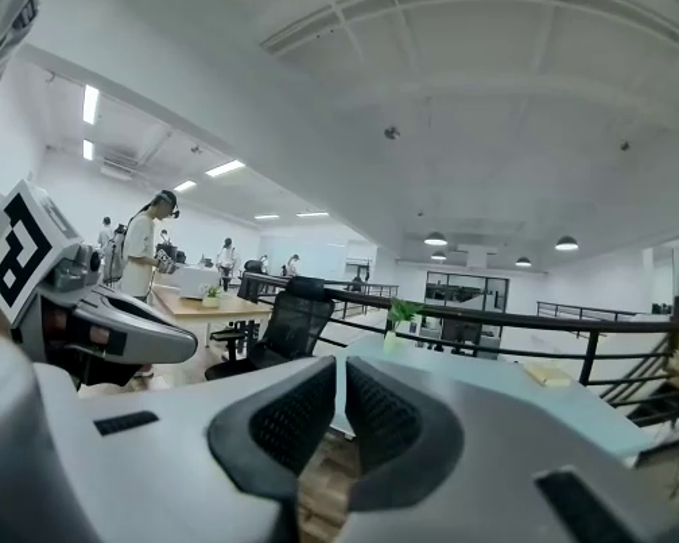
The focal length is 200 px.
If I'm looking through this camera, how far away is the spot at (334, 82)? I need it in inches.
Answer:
It's about 79.2 inches away.
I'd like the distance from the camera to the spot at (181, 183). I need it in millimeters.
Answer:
Its depth is about 4219 millimeters.
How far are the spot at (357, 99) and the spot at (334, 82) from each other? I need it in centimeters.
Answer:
They're about 38.6 centimeters apart.
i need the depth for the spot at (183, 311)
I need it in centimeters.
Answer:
About 109.9 centimeters from the camera.
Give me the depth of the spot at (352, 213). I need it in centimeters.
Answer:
Depth: 382.1 centimeters.
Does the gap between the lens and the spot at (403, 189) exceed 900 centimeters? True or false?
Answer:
False
